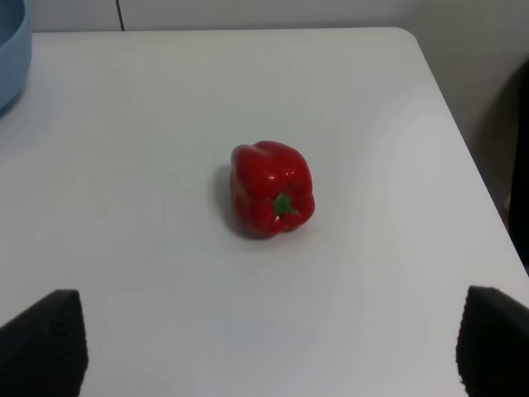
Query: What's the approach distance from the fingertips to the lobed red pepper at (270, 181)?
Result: ~290 millimetres
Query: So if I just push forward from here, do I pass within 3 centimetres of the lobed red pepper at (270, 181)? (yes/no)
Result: no
